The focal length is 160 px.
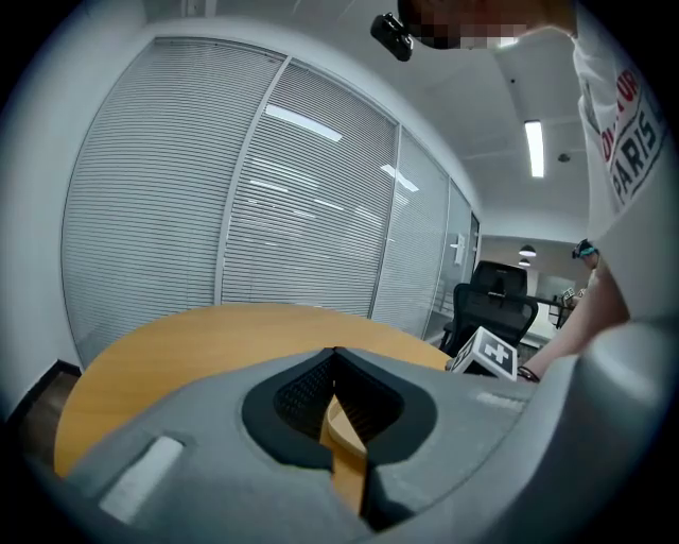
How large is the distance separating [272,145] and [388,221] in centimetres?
99.0

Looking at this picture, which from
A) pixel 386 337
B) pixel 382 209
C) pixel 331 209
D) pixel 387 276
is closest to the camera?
pixel 386 337

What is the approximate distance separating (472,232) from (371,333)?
3.67 metres

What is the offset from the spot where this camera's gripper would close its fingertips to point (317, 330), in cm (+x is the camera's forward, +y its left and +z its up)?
(46.1, 8.6, -17.3)

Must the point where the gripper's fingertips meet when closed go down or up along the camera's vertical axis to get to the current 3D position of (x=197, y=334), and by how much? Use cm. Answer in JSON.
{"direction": "down", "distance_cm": 13.2}

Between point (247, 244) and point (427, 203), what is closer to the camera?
point (247, 244)

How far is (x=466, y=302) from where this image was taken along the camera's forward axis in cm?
83.4

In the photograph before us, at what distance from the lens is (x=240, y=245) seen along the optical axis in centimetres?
74.2

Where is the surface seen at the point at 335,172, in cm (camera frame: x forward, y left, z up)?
(95.0, 1.8, 63.7)

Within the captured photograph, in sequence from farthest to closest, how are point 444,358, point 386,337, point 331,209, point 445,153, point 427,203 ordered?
point 445,153
point 427,203
point 331,209
point 386,337
point 444,358

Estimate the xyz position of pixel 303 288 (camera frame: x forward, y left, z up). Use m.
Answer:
(0.967, 0.213, -0.113)

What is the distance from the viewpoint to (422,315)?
1.82m

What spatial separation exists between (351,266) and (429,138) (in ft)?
6.20

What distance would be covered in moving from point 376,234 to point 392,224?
7.87 inches

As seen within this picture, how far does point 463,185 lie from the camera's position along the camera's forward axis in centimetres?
208.9

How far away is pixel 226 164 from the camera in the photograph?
2.055 ft

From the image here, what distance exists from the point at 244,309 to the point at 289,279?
0.33 metres

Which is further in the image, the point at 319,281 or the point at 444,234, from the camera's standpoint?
the point at 444,234

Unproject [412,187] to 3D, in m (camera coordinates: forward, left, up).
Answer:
(1.363, -0.708, 0.797)

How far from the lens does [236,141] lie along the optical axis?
62.0 centimetres

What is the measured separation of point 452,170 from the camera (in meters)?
1.84

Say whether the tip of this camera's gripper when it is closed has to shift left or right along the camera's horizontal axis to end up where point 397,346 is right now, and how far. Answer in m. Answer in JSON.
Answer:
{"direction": "right", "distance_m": 0.207}

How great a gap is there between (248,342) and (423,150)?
7.212ft

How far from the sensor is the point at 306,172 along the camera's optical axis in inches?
33.54

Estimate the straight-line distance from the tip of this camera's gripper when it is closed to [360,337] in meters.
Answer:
0.51

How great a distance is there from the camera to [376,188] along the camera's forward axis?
113.9cm

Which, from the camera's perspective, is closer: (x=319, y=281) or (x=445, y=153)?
(x=319, y=281)
